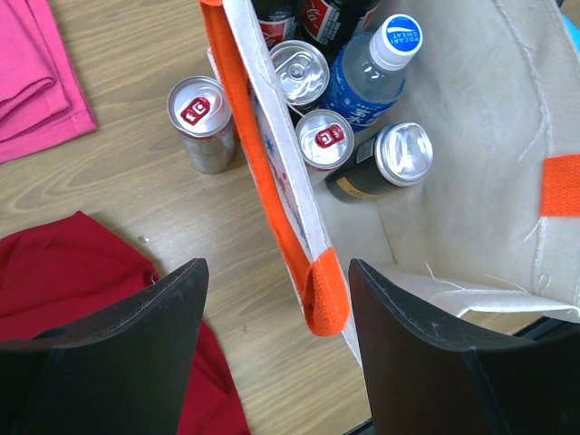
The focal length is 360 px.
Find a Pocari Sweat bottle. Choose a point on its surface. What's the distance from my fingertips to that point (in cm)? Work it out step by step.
Where the fingertips would meet: at (277, 266), depth ≈ 14.9 cm
Pocari Sweat bottle: at (367, 72), depth ≈ 26.5 cm
Forward = object depth - fingertip depth = 26.5 - 14.9 = 11.6 cm
Right of the fingertips ≈ 6.3 cm
Down from the fingertips ≈ -13.1 cm
Straight-line distance = sqrt(forward^2 + right^2 + down^2) = sqrt(11.6^2 + 6.3^2 + (-13.1)^2) = 18.6 cm
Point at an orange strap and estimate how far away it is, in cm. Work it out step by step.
Pixel: (560, 186)
Edges: (560, 157), (560, 216)
Span in the image = 216 - 157 = 59 px
True span ≈ 3.6 cm
Depth = focal length * true span / span in the image = 360 * 3.6 / 59 = 22.0 cm
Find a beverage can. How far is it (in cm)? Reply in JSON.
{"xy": [198, 108], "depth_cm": 28.4}
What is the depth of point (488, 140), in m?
0.265
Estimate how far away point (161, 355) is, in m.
0.098
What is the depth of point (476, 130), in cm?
27.6
